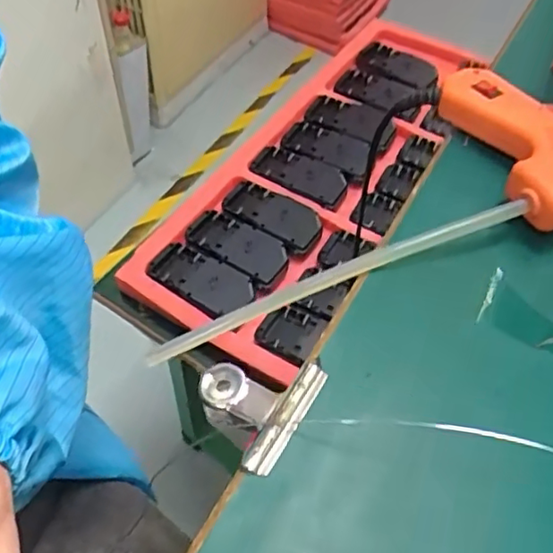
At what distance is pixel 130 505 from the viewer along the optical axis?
39.3 cm

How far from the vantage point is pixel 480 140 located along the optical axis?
1.097ft

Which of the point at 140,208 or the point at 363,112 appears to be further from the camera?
the point at 140,208

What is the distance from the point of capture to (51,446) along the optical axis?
0.841 ft

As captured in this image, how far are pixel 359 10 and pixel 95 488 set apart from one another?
1.622 m

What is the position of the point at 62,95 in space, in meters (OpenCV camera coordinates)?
(-0.387, -0.327, 1.116)

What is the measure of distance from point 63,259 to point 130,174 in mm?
1053

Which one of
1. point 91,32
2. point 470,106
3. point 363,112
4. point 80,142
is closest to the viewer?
point 470,106

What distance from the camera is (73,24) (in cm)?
101.8

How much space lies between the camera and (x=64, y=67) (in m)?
1.061

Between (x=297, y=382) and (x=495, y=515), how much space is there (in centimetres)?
8.6

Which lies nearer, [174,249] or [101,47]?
[174,249]

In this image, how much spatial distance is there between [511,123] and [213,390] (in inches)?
8.20

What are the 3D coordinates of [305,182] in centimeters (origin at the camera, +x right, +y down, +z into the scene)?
(3.4, -11.0, 71.8)

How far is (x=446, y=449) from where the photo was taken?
0.216m

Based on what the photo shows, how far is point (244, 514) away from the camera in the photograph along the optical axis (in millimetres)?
219

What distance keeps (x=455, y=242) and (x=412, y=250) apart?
22 mm

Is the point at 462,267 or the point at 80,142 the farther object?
the point at 80,142

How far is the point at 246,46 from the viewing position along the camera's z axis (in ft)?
6.002

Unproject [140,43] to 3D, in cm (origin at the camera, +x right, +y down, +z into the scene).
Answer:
(-27.0, -46.1, 122.3)

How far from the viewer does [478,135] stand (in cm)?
33.5

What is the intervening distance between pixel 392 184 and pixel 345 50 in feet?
3.010

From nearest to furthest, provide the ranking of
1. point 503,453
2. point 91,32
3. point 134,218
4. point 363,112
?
point 503,453
point 363,112
point 91,32
point 134,218
